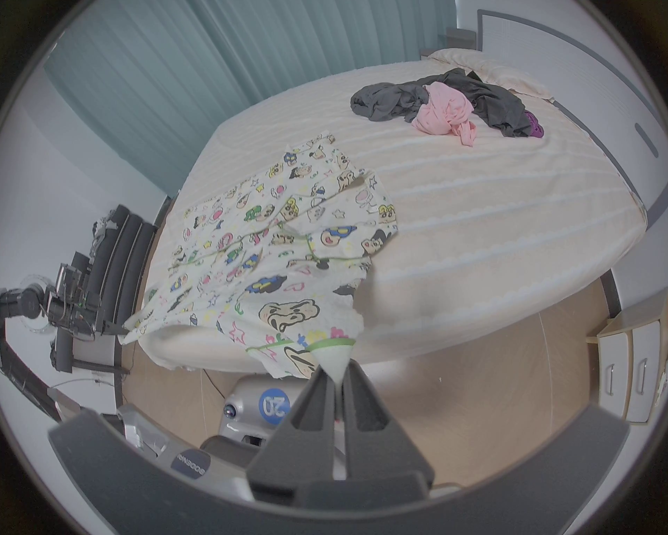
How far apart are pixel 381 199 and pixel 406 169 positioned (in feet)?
0.378

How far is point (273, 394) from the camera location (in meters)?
0.400

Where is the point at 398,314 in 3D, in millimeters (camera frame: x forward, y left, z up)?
(241, -91, -65)

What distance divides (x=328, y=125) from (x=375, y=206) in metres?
0.397

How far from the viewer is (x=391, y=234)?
27.9cm

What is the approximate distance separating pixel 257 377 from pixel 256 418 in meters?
0.118

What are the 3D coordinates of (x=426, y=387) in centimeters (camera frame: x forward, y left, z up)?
(50.3, -31.4, -40.7)

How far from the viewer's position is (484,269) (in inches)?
8.85

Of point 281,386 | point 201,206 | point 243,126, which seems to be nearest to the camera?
point 281,386

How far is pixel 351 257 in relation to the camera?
256mm

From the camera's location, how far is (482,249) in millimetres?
236

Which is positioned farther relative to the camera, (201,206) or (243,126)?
(243,126)

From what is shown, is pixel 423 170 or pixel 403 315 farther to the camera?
pixel 423 170

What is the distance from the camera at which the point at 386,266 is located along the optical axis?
269mm

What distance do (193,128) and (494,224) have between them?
85.88 inches

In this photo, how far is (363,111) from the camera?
44.4cm

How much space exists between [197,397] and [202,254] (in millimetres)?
877

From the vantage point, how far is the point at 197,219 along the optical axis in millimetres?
475

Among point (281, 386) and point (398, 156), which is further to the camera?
point (281, 386)

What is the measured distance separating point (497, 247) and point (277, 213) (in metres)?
0.413

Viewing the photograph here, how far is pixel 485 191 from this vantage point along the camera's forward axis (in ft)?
0.879

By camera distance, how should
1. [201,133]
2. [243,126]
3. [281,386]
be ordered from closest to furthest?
[281,386] → [243,126] → [201,133]

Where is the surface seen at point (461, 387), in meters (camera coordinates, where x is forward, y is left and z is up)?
(0.468, -0.435, -0.410)
